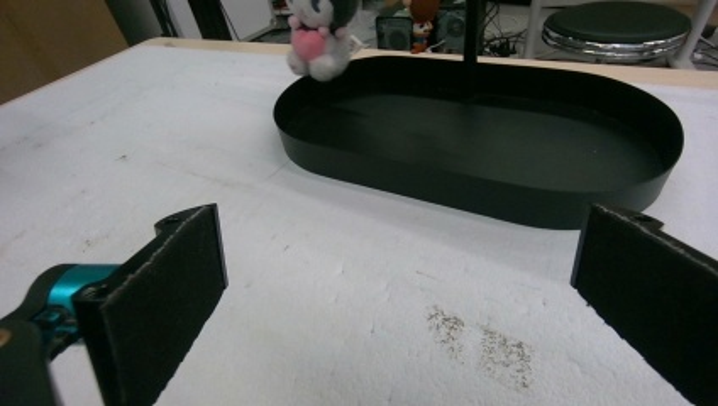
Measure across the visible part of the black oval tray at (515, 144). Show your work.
Actual size: about 29.1 cm
Edge pixels: (275, 114), (672, 164)
Size in the image = sqrt((672 - 275)^2 + (164 - 114)^2) = 400 px
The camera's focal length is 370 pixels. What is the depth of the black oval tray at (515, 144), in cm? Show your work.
Depth = focal length * actual size / size in the image = 370 * 29.1 / 400 = 26.9 cm
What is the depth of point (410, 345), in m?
0.175
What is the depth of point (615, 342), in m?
0.163
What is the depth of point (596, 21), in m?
0.907
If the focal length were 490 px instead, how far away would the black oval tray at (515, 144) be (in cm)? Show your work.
Depth = focal length * actual size / size in the image = 490 * 29.1 / 400 = 35.6 cm
